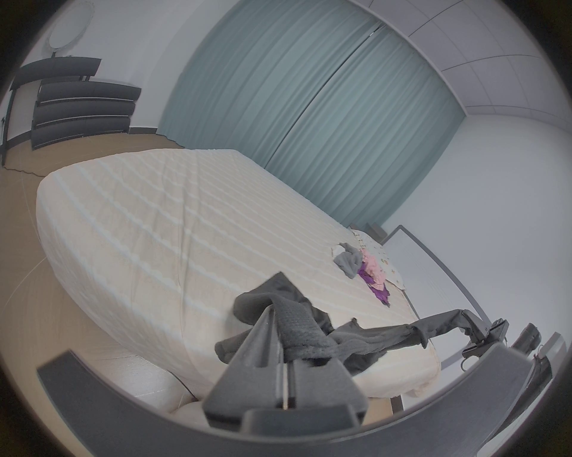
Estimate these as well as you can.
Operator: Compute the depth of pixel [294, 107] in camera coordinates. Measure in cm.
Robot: Pixel [294, 107] sits about 139.1 cm away.
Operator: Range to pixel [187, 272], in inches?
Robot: The depth is 11.1 in.
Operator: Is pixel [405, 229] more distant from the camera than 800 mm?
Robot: Yes
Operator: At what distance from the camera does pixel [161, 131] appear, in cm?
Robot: Roughly 152.7 cm.
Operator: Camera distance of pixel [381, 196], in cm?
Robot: 177.1 cm, roughly.
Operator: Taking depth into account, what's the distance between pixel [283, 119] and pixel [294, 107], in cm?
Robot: My estimate is 18.2 cm.
